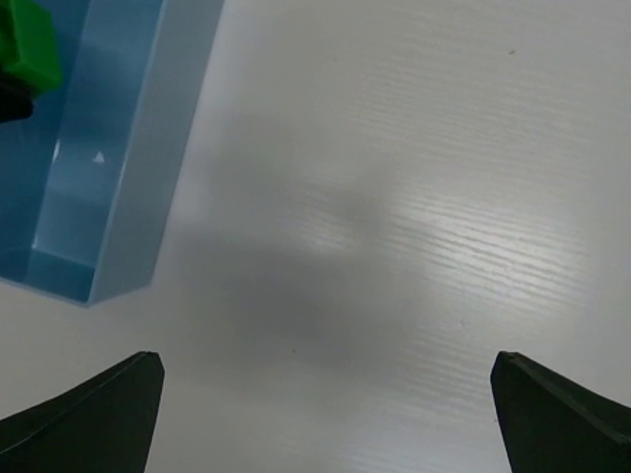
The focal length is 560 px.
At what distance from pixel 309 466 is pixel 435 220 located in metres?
0.15

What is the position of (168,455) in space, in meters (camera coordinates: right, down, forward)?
(-0.085, 0.127, 0.317)

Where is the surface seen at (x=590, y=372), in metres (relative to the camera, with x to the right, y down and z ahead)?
(0.151, 0.074, 0.295)

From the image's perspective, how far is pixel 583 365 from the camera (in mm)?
295

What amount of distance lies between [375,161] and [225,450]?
0.18 metres

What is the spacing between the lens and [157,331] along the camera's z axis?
0.32m

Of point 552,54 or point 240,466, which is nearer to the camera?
point 552,54

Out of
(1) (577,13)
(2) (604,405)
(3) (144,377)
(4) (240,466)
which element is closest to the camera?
(2) (604,405)

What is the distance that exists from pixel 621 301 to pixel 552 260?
0.04 m

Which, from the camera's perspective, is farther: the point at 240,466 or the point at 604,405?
the point at 240,466

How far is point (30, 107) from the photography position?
0.22 meters

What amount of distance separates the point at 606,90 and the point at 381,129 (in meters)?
0.12

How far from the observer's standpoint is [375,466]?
0.31m

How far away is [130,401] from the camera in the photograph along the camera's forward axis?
123mm

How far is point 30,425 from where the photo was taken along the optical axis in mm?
93

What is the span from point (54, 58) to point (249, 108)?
10.6 centimetres

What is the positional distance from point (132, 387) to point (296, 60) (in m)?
0.22

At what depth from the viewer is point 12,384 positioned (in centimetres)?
32.4

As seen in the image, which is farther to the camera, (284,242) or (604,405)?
(284,242)

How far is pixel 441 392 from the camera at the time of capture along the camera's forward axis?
0.30 meters

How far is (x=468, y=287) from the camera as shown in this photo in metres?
0.30

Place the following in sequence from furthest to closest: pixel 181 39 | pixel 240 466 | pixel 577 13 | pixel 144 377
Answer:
pixel 240 466 > pixel 577 13 > pixel 181 39 > pixel 144 377

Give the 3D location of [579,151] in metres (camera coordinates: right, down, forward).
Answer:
(0.138, -0.045, 0.291)
